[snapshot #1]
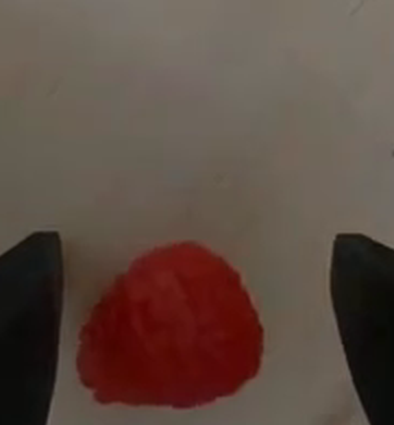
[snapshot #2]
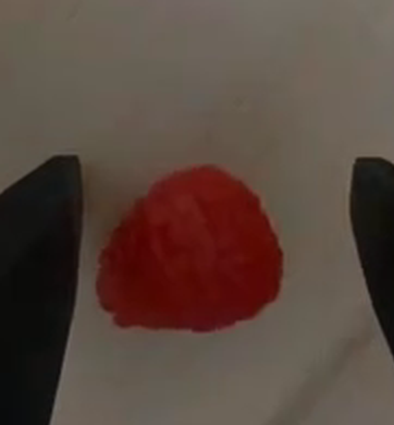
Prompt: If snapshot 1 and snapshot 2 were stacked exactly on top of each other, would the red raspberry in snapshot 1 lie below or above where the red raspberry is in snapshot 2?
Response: Below

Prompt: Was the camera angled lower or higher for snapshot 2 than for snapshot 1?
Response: Lower

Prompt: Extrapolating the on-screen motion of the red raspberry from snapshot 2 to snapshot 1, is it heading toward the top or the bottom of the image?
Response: The bottom

